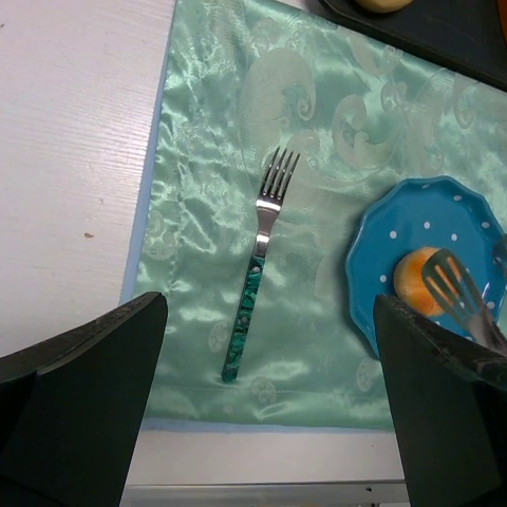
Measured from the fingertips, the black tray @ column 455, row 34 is 43.5cm away.
